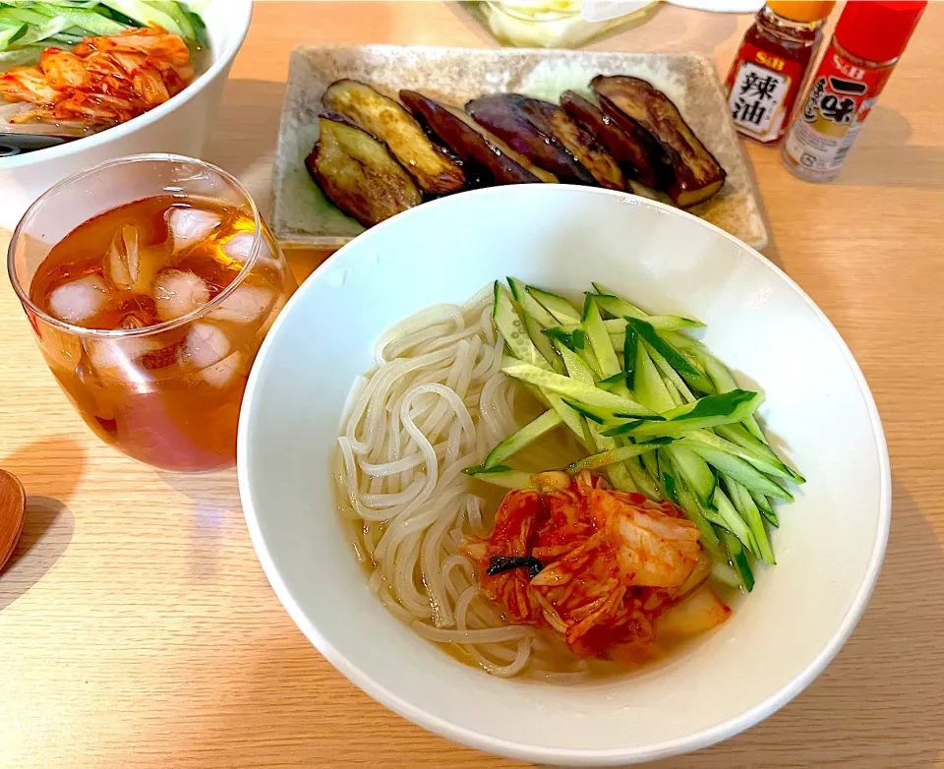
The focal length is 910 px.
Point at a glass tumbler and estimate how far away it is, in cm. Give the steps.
Position in the image: (157, 358)
Opposite edges: (128, 157), (187, 470)
Apparent size = √((187 − 128)² + (470 − 157)²) = 319 px
Real size ≈ 11.4 cm
Depth = focal length × real size ÷ apparent size = 910 × 11.4 ÷ 319 = 32.5 cm
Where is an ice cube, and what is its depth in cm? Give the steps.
Position in the image: (121, 357)
Opposite edges: (88, 354), (156, 349)
Apparent size = √((156 − 88)² + (354 − 349)²) = 68 px
Real size ≈ 2.3 cm
Depth = focal length × real size ÷ apparent size = 910 × 2.3 ÷ 68 = 30.8 cm
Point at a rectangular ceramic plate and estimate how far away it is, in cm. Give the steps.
Position in the image: (495, 77)
Opposite edges: (282, 120), (727, 116)
Apparent size = √((727 − 282)² + (120 − 116)²) = 445 px
Real size ≈ 25.1 cm
Depth = focal length × real size ÷ apparent size = 910 × 25.1 ÷ 445 = 51.3 cm
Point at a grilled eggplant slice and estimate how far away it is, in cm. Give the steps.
Position in the image: (469, 141)
Opposite edges: (401, 90), (532, 183)
Apparent size = √((532 − 401)² + (183 − 90)²) = 161 px
Real size ≈ 8.2 cm
Depth = focal length × real size ÷ apparent size = 910 × 8.2 ÷ 161 = 46.3 cm
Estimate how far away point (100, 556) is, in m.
0.349
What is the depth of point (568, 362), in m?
0.361
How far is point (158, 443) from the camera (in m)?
0.331
